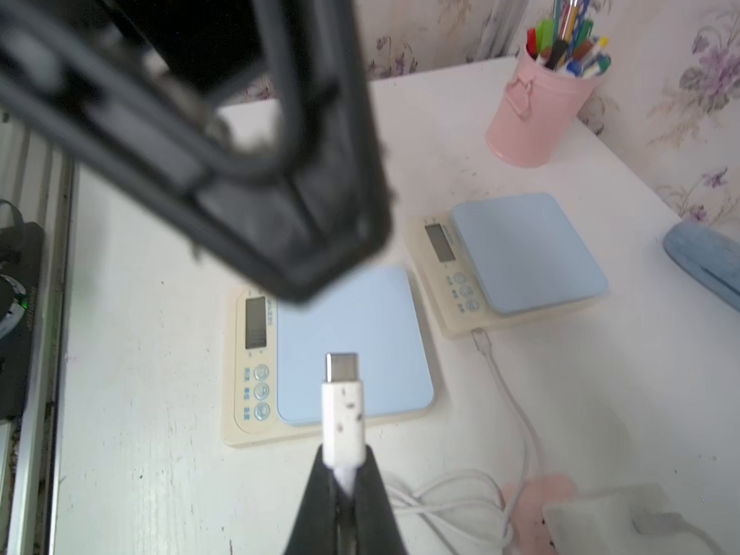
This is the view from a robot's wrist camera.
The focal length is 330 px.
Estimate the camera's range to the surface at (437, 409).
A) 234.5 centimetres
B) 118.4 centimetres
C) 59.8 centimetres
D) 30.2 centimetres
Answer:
D) 30.2 centimetres
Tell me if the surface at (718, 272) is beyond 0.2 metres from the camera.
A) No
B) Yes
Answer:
B) Yes
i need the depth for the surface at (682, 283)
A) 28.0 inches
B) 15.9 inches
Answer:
B) 15.9 inches
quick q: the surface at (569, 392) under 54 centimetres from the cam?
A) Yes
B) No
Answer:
A) Yes
